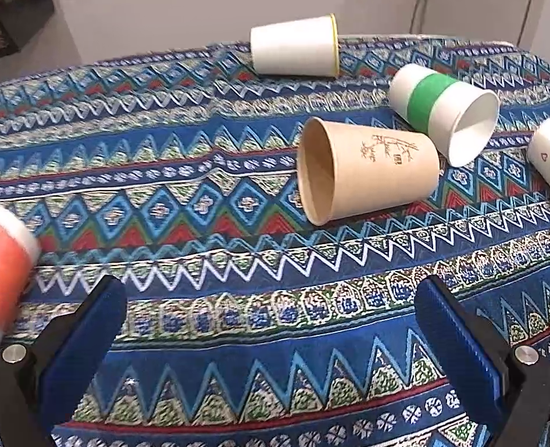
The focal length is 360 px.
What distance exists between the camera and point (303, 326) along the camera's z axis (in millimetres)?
207

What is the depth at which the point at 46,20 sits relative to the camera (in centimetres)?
75.5

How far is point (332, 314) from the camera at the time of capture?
212 millimetres

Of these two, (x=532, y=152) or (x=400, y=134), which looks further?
(x=532, y=152)

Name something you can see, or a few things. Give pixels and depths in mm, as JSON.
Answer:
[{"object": "yellow-rimmed white cup", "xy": [296, 47], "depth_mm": 336}, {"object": "brown cup", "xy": [366, 172], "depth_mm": 211}, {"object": "blue patterned tablecloth", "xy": [212, 160], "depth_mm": 285}, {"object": "green-banded cup", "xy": [442, 111], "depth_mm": 261}]

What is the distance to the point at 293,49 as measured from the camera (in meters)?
0.338

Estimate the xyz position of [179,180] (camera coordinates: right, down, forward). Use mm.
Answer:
(-76, -33, 278)

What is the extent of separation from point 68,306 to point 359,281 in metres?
0.192

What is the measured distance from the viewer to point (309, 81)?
1.221 ft

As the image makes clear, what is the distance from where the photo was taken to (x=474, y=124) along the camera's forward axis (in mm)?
298

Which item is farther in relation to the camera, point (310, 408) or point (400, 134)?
point (400, 134)

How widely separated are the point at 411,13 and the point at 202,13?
2.405 ft

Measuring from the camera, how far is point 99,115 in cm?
33.4

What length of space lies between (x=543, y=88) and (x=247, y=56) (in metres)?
0.445

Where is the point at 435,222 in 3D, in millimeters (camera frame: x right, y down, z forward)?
(122, 2, 255)

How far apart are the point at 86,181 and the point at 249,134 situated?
0.151 meters

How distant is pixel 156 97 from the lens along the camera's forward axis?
0.350 m

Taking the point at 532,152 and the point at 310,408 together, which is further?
the point at 532,152
